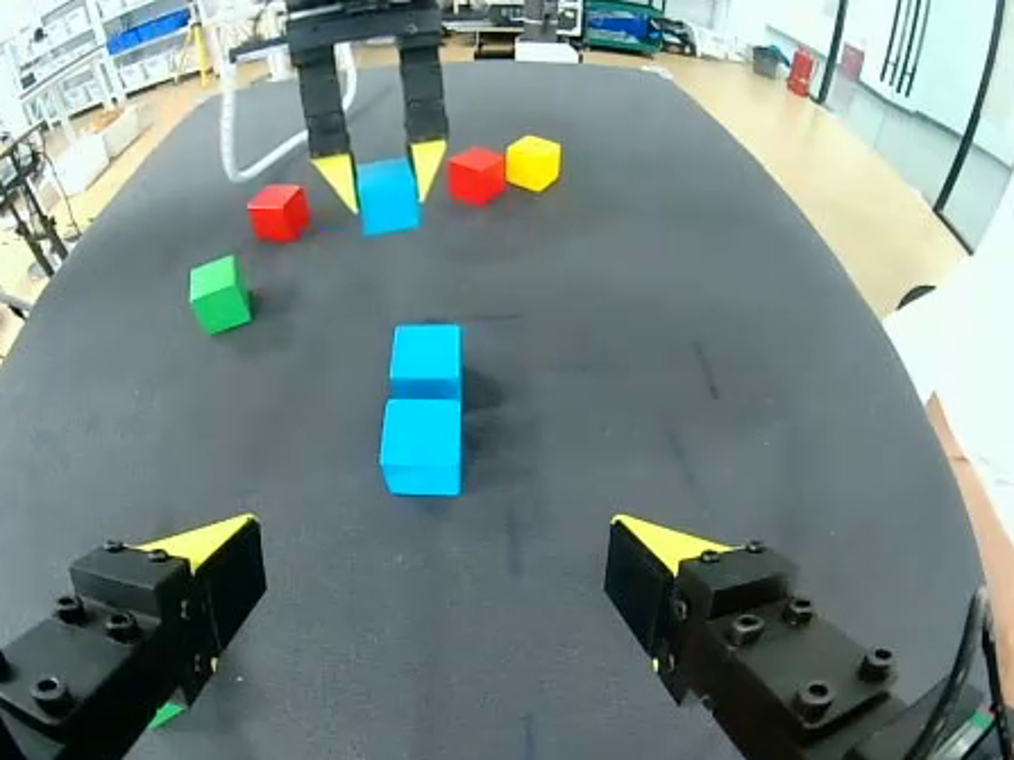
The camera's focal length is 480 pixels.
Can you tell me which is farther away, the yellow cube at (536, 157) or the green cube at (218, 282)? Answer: yellow cube
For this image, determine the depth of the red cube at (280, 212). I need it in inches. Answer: 11.7
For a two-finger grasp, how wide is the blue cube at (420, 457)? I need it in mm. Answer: 30
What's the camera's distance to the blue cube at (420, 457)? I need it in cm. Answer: 17.6
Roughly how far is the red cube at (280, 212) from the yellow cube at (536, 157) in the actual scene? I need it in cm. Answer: 18.6
